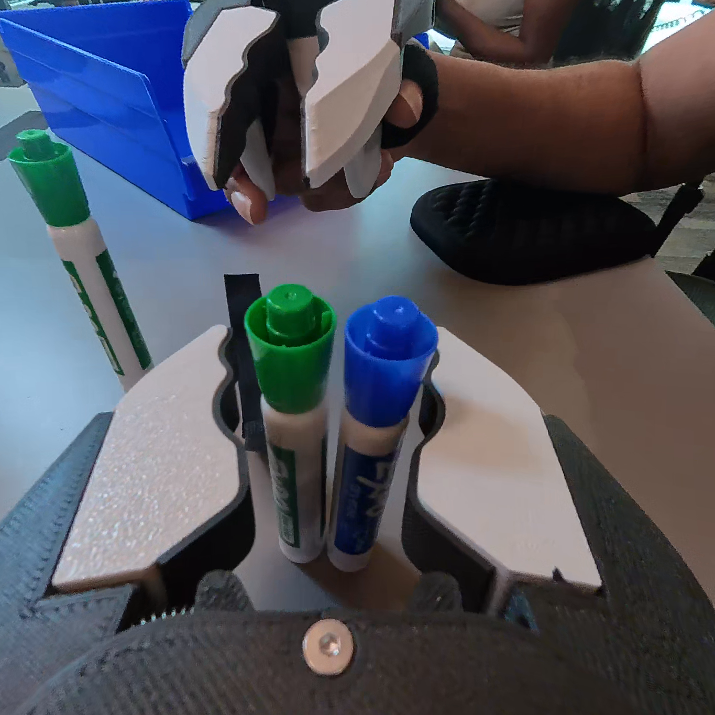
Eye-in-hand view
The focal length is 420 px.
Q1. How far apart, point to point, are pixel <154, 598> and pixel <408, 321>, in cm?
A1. 6.1

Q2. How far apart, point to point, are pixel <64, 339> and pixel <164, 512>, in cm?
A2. 21.6

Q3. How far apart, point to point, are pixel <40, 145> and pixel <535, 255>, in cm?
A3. 28.1

